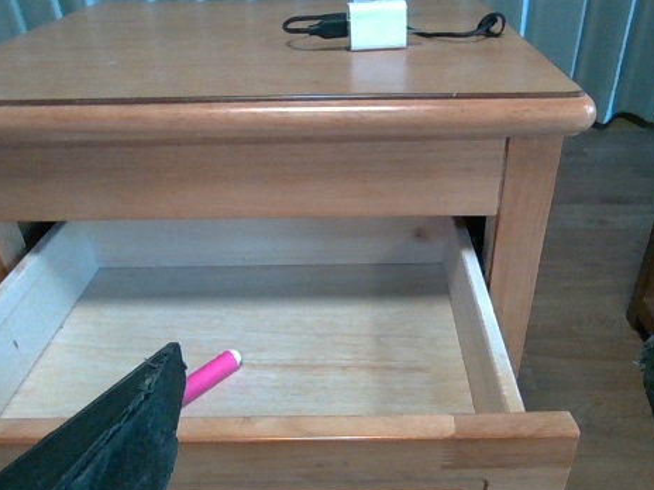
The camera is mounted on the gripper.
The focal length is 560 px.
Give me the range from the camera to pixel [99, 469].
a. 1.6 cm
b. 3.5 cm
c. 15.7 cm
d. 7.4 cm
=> d
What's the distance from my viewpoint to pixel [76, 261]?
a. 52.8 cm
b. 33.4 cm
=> a
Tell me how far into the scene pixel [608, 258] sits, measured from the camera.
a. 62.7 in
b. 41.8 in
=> b
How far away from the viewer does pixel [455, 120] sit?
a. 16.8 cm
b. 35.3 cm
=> b
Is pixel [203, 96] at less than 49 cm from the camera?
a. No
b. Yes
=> b
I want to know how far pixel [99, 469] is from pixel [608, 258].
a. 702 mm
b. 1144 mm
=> b
